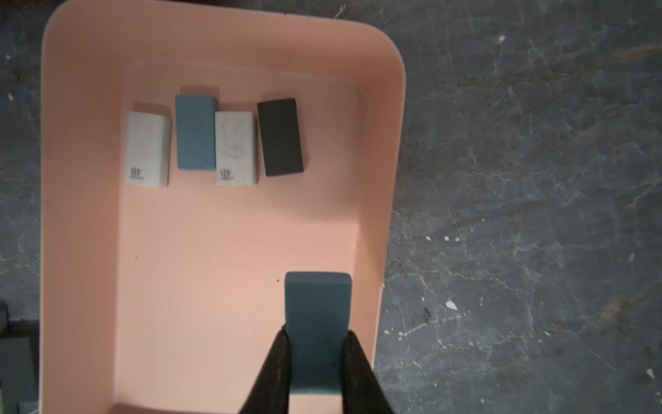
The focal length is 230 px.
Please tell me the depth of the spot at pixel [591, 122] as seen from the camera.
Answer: Around 18.5 centimetres.
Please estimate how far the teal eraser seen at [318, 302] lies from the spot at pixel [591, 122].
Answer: Around 23.9 centimetres.
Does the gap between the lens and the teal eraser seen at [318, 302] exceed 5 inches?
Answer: No.
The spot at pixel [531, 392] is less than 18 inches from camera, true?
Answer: Yes.
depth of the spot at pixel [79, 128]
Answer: Around 12.3 centimetres.
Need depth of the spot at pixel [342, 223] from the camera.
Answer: Around 16.8 centimetres.
